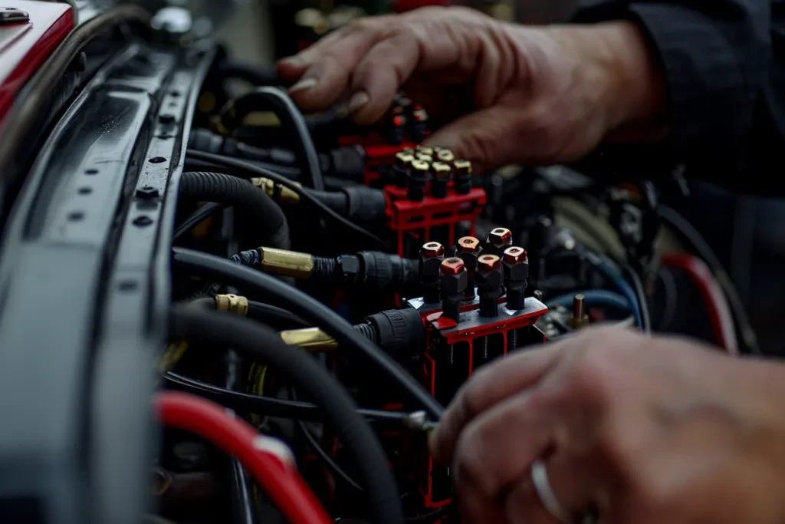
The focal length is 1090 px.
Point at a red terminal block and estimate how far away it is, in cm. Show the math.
Location: (466, 360)
Edge pixels: (417, 482), (497, 258)
Apparent size = √((497 - 417)² + (482 - 258)²) = 238 px
True size ≈ 10.8 cm
Depth = focal length × true size / apparent size = 1090 × 10.8 / 238 = 49.5 cm
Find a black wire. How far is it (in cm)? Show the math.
Location: (311, 316)
Edge pixels: (174, 248), (443, 407)
Apparent size = √((443 - 174)² + (407 - 248)²) = 312 px
True size ≈ 12.6 cm
Depth = focal length × true size / apparent size = 1090 × 12.6 / 312 = 44.0 cm
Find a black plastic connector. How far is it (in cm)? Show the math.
Location: (399, 331)
Edge pixels: (370, 315), (424, 347)
Apparent size = √((424 - 370)² + (347 - 315)²) = 63 px
True size ≈ 2.8 cm
Depth = focal length × true size / apparent size = 1090 × 2.8 / 63 = 48.4 cm
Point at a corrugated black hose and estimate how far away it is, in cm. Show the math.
Location: (240, 201)
Edge pixels: (183, 173), (288, 230)
Apparent size = √((288 - 183)² + (230 - 173)²) = 119 px
True size ≈ 5.6 cm
Depth = focal length × true size / apparent size = 1090 × 5.6 / 119 = 51.3 cm
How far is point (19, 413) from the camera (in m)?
0.356
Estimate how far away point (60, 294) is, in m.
0.387
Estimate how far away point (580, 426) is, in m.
0.390
